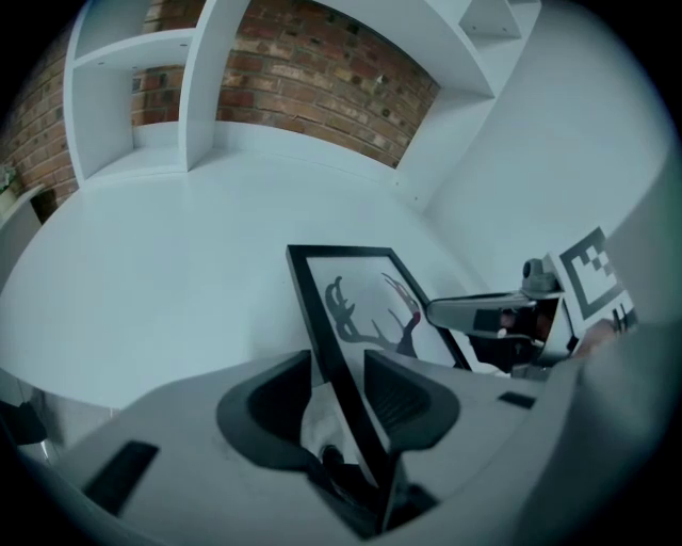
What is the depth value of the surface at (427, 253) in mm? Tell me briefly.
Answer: The camera is 321 millimeters from the surface at (427, 253).
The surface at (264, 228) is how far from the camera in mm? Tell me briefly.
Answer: Depth: 182 millimeters.
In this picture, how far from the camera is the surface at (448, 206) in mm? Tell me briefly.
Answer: Around 467 millimeters.
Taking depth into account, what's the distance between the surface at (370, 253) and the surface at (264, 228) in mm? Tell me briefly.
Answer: Roughly 137 millimeters.
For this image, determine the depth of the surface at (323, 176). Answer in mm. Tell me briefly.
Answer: It's 402 millimeters away.
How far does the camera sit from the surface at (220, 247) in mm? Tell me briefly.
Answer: 140 millimeters or so.
